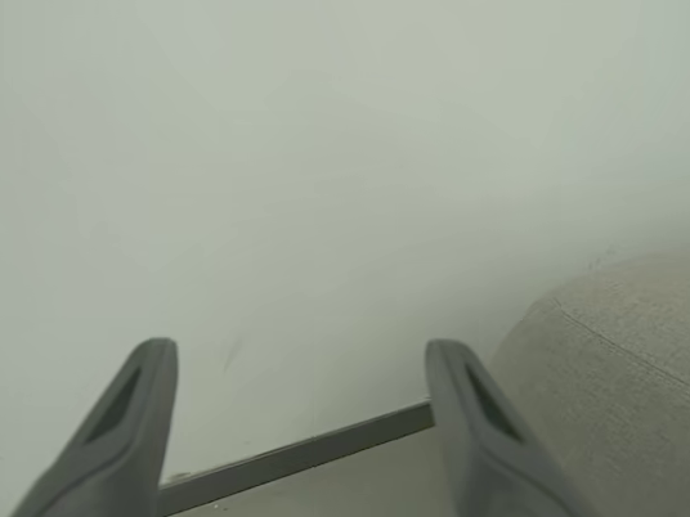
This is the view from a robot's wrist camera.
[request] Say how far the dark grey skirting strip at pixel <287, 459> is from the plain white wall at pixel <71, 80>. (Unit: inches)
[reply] approx. 19.4 inches
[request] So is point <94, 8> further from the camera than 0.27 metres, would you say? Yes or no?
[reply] yes
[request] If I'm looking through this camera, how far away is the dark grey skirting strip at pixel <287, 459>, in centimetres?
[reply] approx. 75.1 centimetres
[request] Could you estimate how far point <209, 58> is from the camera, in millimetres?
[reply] approx. 532 millimetres
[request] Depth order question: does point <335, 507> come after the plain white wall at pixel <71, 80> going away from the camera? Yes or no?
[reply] yes
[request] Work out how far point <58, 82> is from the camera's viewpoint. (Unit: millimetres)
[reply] approx. 482 millimetres
